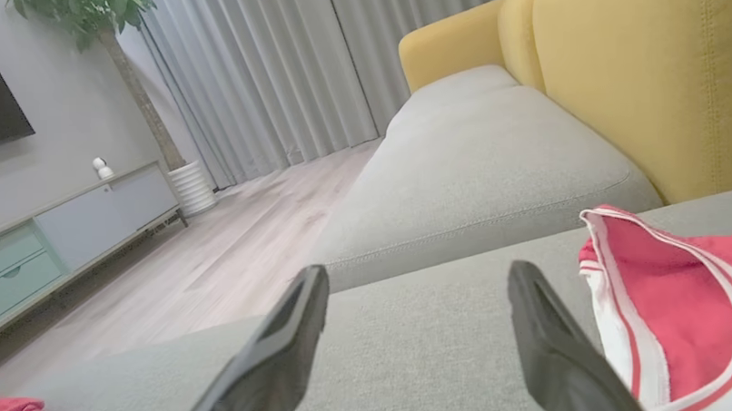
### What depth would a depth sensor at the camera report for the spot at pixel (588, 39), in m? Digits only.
0.84

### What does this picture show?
A living room seen from a gripper over a grey and yellow sofa with red and white fabric on it, with a low cabinet, a potted plant and grey curtains beyond.

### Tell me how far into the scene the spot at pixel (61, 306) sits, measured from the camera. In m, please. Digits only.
2.54

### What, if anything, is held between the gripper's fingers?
Nothing

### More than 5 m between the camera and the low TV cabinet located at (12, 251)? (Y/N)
N

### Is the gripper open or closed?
Open

